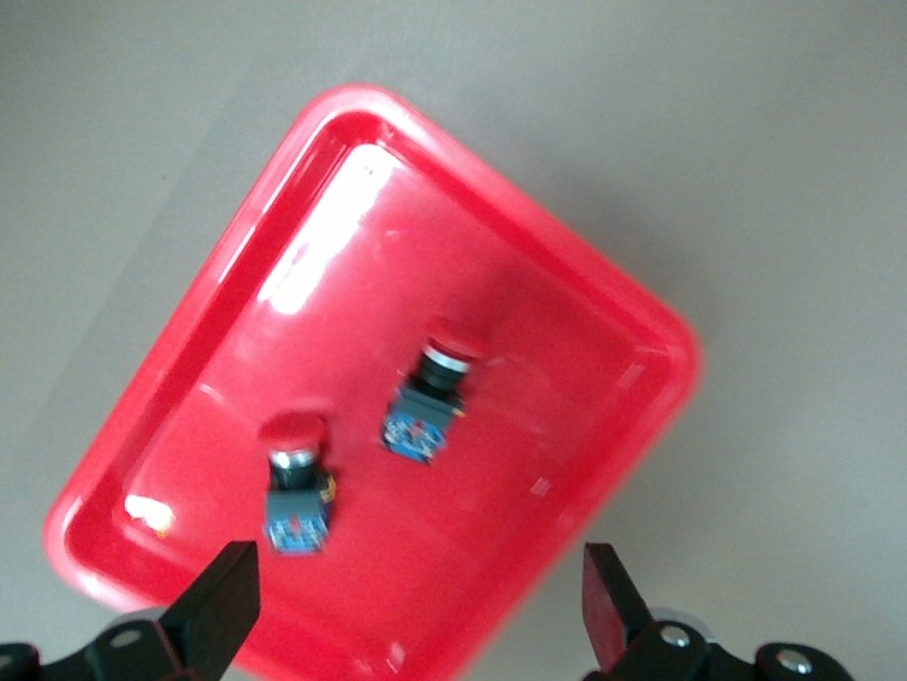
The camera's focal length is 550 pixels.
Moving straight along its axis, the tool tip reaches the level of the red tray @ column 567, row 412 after 18 cm.
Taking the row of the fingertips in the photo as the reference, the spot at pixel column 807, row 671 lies below it.
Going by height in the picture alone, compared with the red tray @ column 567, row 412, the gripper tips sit lower.
